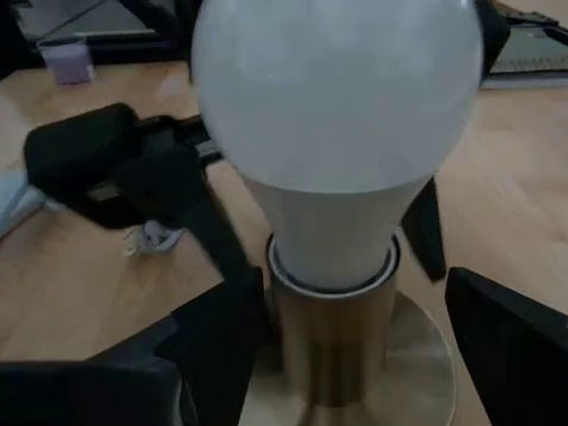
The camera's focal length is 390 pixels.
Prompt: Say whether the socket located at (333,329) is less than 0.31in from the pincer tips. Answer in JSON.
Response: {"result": false}

